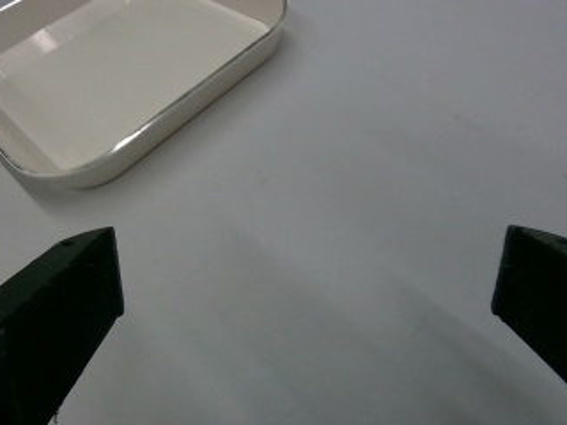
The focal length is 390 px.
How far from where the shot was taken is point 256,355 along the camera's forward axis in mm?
120

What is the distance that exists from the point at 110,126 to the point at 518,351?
7.17 inches

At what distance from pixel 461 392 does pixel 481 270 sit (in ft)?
0.13

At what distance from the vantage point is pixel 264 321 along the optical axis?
4.95 inches

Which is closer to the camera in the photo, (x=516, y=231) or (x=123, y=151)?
(x=516, y=231)

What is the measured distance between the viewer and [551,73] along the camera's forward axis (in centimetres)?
17.6

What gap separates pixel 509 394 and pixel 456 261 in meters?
0.04

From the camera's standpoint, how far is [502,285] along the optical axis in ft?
0.29

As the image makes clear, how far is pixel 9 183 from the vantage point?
16.8 cm

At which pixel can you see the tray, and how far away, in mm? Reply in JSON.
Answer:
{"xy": [116, 80], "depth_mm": 195}

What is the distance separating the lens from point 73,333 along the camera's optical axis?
0.232 ft

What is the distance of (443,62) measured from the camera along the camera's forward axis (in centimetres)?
18.6

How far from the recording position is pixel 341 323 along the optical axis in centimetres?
12.4

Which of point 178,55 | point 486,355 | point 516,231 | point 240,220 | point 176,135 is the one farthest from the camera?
point 178,55

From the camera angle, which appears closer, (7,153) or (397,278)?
(397,278)

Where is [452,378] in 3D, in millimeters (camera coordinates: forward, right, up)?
(113, 49, -48)

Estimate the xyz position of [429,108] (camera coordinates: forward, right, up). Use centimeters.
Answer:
(17.1, 6.4, 4.5)

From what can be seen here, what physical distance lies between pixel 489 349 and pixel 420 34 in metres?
0.16
